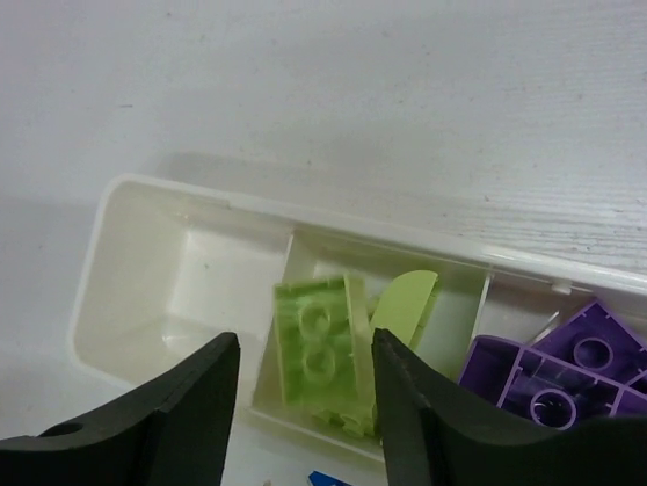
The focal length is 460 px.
**Question:** So in this shot, is the white three-compartment tray @ (186,261) right or left of the purple block @ (593,341)?
**Answer:** Left

**Question:** Should the purple block @ (593,341) go down or up in the frame in order to reach the white three-compartment tray @ (186,261)?
**Answer:** Up

**Question:** To reach the purple block @ (593,341), which is stationary, would the white three-compartment tray @ (186,261) move closer to the camera or farther from the camera?
**Answer:** Closer

